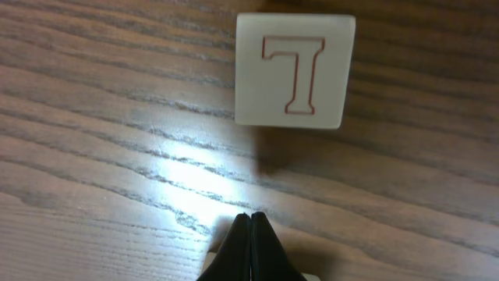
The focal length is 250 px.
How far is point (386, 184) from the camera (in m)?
0.109
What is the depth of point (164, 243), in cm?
13.0
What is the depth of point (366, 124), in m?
0.100
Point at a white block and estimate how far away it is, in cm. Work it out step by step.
Location: (293, 46)
Edges: (236, 68), (348, 72)
Size in the image = √((348 - 236)² + (72 - 68)²) = 112 px
Physical size ≈ 2.9 cm
Depth = focal length · physical size / size in the image = 250 · 2.9 / 112 = 6.5 cm
